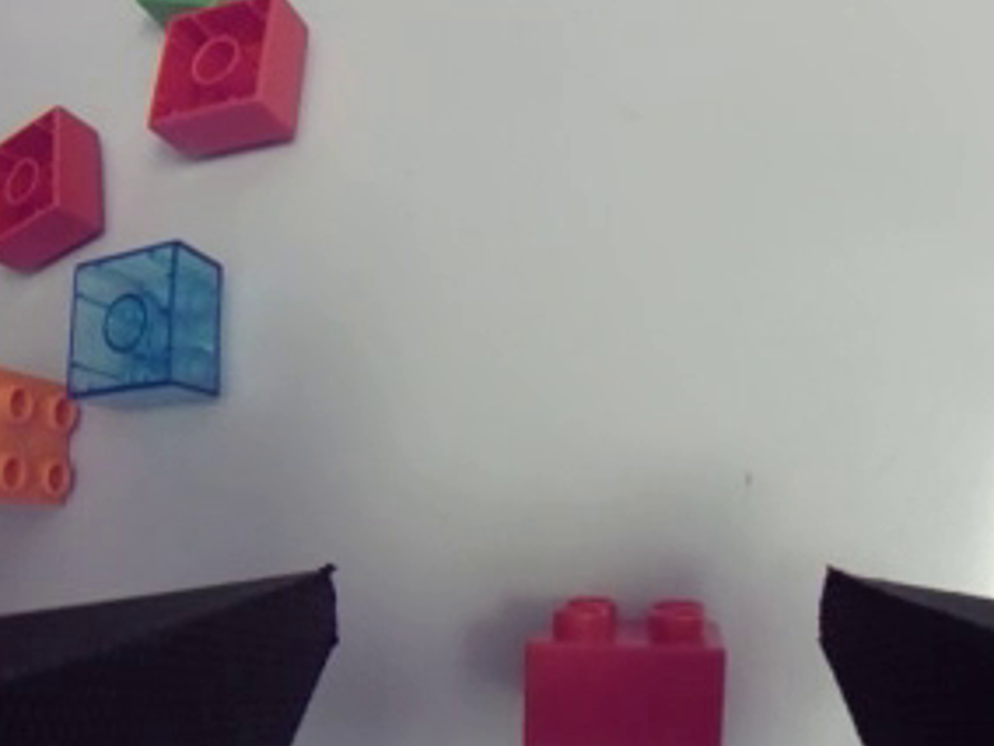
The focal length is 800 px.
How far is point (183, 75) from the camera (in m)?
0.166
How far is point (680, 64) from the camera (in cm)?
16.7
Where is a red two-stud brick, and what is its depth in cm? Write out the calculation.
Location: (628, 677)
Opposite edges: (522, 675), (721, 683)
Size in pixels = √((721 − 522)² + (683 − 675)²) = 199 px
Physical size ≈ 3.1 cm
Depth = focal length × physical size / size in pixels = 800 × 3.1 / 199 = 12.5 cm
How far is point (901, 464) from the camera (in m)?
0.148
